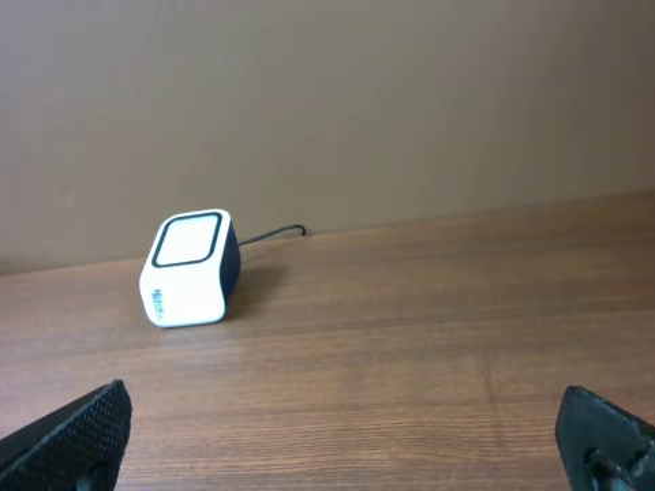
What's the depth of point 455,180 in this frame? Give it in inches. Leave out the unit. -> 23.3
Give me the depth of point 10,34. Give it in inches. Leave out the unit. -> 22.1
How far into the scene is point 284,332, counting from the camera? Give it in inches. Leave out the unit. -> 17.4
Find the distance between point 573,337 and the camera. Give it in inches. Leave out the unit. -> 14.1
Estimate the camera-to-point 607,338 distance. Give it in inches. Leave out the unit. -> 13.7
